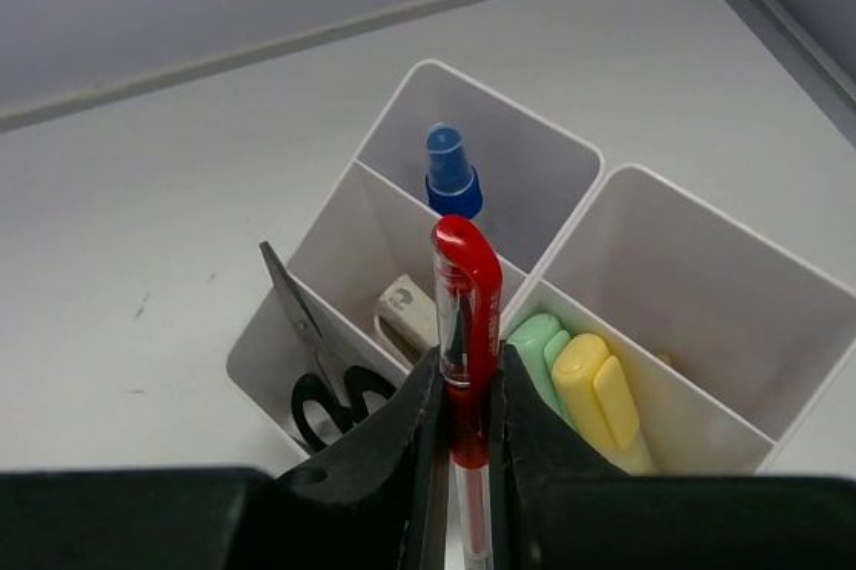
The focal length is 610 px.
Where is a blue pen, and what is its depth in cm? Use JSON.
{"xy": [454, 172], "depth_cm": 23.7}
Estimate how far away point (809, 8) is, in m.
0.466
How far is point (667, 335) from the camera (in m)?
0.259
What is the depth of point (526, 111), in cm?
23.0
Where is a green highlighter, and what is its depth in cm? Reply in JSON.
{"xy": [538, 341], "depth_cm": 21.8}
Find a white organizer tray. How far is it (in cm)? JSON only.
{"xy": [724, 241], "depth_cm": 20.7}
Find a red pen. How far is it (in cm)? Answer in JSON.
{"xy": [466, 295], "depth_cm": 10.8}
